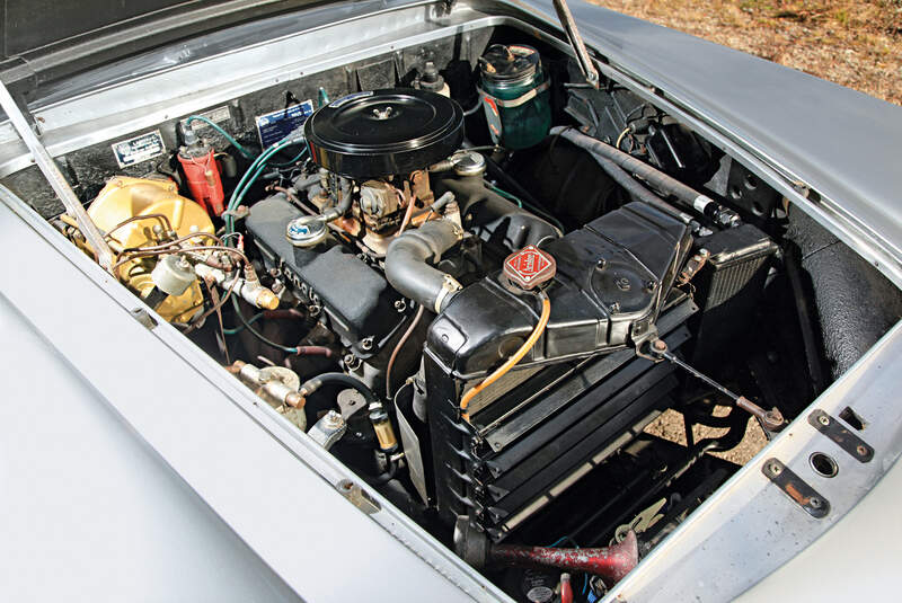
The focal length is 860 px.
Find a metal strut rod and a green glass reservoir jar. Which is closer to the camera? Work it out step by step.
Metal strut rod: pixel (739, 400), depth ≈ 136.3 cm
Green glass reservoir jar: pixel (514, 96), depth ≈ 217.8 cm
Comparison: 136.3 < 217.8
Closer: metal strut rod
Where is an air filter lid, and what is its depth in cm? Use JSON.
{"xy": [385, 132], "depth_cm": 174.5}
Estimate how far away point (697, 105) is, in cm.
180.9
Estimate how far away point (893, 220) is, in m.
1.490
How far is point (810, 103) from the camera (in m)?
1.799
